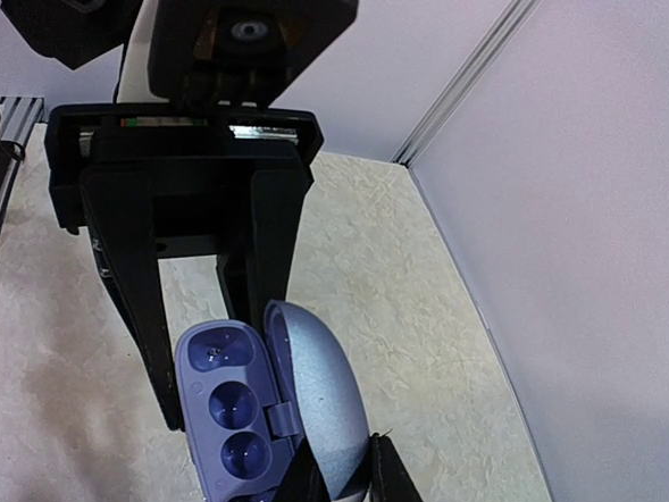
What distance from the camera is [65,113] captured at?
99 millimetres

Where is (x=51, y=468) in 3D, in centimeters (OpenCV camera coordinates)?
(-25.9, 19.7, 24.9)

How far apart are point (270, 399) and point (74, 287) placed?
1.226 ft

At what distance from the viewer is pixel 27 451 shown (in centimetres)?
24.5

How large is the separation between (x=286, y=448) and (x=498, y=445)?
516 millimetres

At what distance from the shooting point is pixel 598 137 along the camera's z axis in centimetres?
46.4

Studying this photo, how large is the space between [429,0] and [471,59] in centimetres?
16.5

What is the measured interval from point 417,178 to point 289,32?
2.520 ft

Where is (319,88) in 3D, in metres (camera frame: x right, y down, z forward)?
(-0.026, -0.285, 0.637)

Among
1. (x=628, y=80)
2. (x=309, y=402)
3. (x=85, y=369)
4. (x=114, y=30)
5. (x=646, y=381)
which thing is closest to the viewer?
(x=309, y=402)

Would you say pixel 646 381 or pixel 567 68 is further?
pixel 567 68

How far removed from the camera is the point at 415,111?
751mm

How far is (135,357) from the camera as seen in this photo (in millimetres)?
354

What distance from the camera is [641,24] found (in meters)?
0.375

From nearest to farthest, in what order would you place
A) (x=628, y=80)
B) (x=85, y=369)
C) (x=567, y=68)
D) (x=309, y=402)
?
(x=309, y=402) → (x=85, y=369) → (x=628, y=80) → (x=567, y=68)

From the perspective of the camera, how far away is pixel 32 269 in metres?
0.343

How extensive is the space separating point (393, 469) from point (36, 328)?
0.402 meters

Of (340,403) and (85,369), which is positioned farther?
(85,369)

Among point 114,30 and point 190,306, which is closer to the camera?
point 114,30

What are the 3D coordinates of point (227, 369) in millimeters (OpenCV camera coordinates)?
(-29, 32, 99)

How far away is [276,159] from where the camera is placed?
12.6 centimetres

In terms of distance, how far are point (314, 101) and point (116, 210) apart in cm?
62.0

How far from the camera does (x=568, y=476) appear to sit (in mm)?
460
